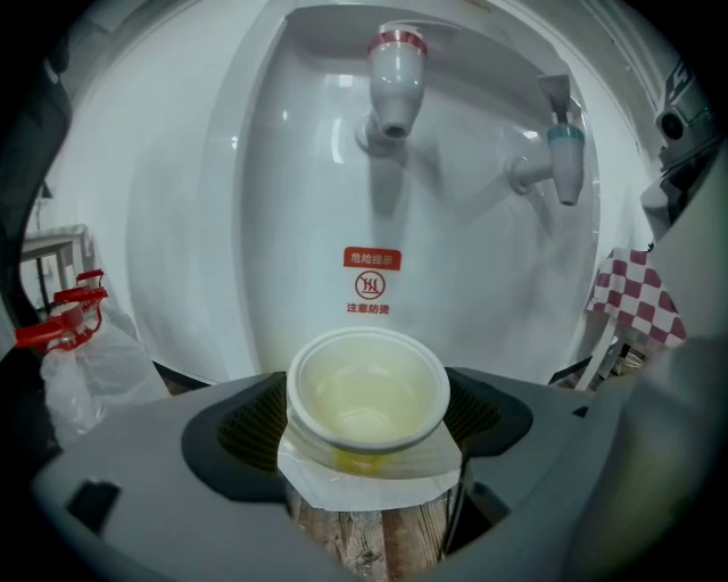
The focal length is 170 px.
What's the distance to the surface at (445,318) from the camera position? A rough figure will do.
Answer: Approx. 110 mm.
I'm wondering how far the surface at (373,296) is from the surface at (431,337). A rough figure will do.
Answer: Approx. 51 mm.
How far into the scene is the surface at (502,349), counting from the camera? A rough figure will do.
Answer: Approx. 121 mm.
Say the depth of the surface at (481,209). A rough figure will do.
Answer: Approx. 92 mm.
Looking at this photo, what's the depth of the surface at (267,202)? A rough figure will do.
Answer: Approx. 84 mm.
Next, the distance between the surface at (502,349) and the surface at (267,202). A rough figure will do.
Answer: Approx. 205 mm.
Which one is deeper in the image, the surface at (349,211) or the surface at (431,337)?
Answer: The surface at (431,337).
